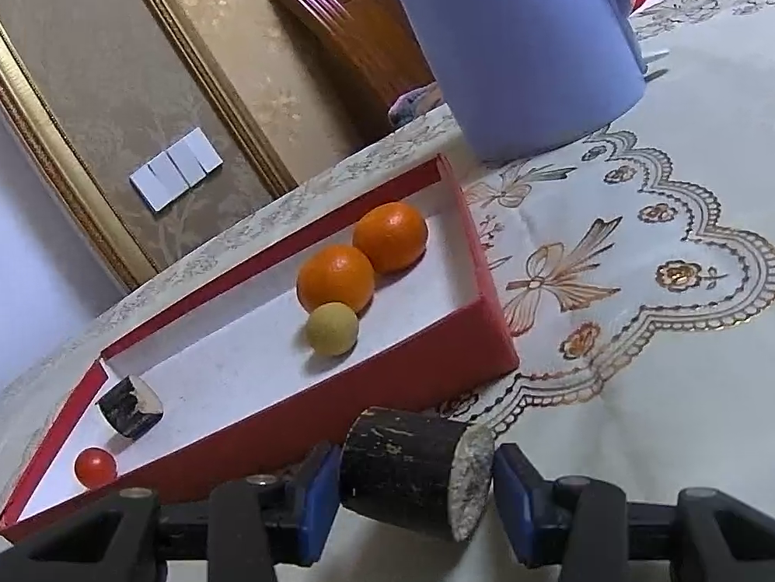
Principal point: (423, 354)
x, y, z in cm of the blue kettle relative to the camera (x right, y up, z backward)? [7.0, 18.9, -35.1]
